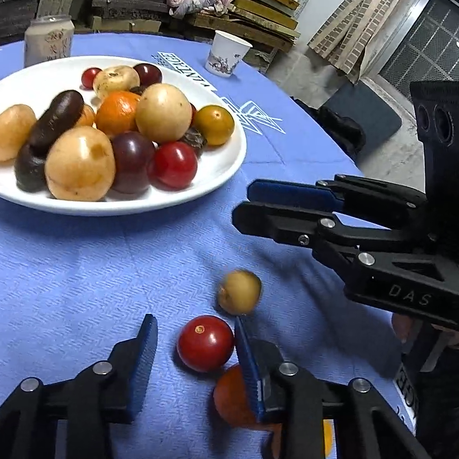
Report the depth value at the white plate.
[A] 295 mm
[B] 175 mm
B

Can I get the width of the red tomato at (205, 343)? Roughly is fine.
28 mm

How far are the white plate at (33, 86) and the red tomato at (205, 343) from each other?
[A] 290 mm
[B] 132 mm
[C] 431 mm
[D] 195 mm
A

Need to know the nearer one: the red tomato at (205, 343) or the red fruit at (88, 77).
[A] the red fruit
[B] the red tomato
B

Can you measure the paper cup at (228, 51) to the red fruit at (88, 77)?
[A] 273 mm
[B] 182 mm
A

